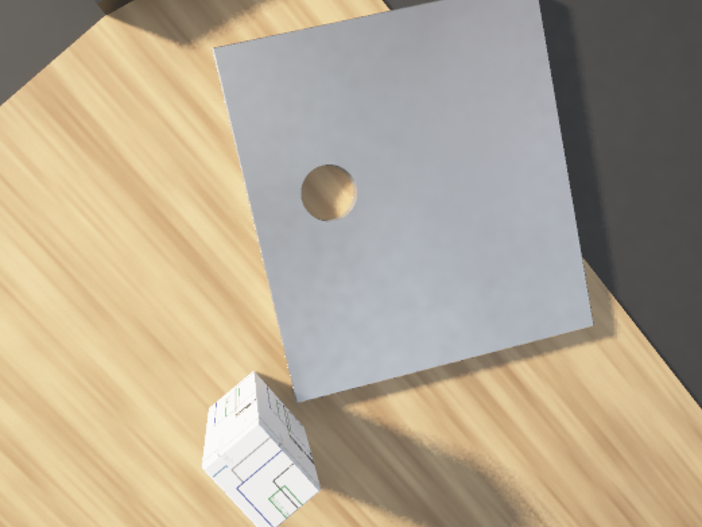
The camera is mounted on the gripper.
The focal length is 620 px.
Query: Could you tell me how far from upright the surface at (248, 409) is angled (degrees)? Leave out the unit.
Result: 0
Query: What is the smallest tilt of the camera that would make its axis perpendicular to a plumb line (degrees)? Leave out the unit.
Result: 77
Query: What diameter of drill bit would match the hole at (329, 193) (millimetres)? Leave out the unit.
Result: 25
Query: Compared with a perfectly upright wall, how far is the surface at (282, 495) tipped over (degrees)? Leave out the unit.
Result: 90
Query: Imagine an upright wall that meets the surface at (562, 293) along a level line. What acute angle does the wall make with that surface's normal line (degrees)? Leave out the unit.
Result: 0
